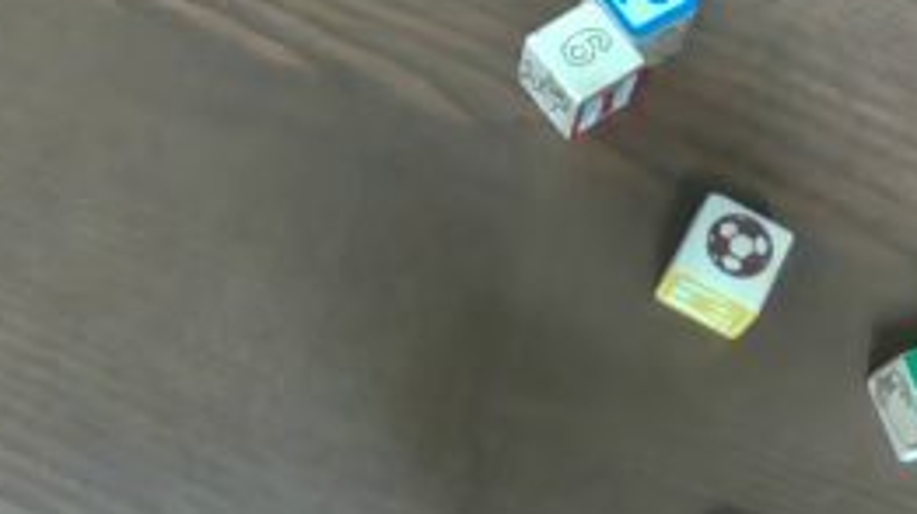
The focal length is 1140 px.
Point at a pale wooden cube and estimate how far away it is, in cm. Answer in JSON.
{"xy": [729, 260], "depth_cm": 35.4}
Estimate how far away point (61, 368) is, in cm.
35.1
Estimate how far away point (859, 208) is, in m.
0.400
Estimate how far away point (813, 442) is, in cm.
36.3
